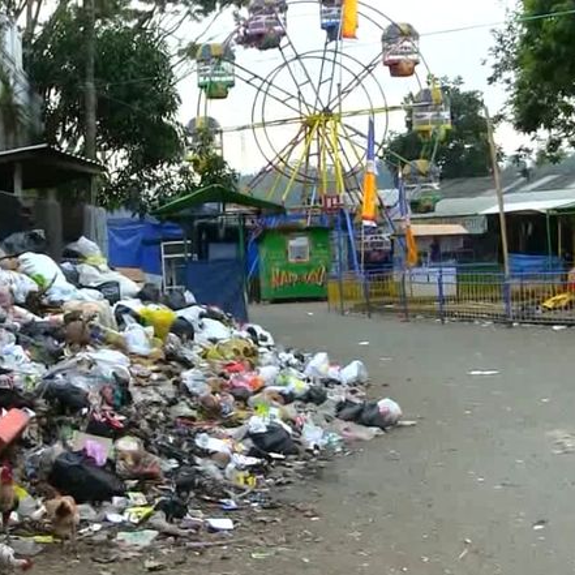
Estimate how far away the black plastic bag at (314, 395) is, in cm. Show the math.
Endpoints: (301, 397), (327, 397)
Real size ≈ 24.6 cm
Size in the image = 327 - 301 = 26 px
Focal length ≈ 970 px
Distance from the camera = focal length * real size / size in the image = 970 * 24.6 / 26 = 917.8 cm
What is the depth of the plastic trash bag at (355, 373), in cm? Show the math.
Endpoints: (339, 373), (367, 373)
Real size ≈ 30.4 cm
Size in the image = 367 - 339 = 28 px
Distance from the camera = focal length * real size / size in the image = 970 * 30.4 / 28 = 1053.1 cm
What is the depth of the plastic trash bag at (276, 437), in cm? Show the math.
Endpoints: (248, 436), (297, 442)
Real size ≈ 35.8 cm
Size in the image = sqrt((297 - 248)^2 + (442 - 436)^2) = 49 px
Distance from the camera = focal length * real size / size in the image = 970 * 35.8 / 49 = 708.7 cm
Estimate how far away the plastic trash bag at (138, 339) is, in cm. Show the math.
Endpoints: (137, 323), (137, 355)
Real size ≈ 28.4 cm
Size in the image = 355 - 323 = 32 px
Distance from the camera = focal length * real size / size in the image = 970 * 28.4 / 32 = 860.9 cm
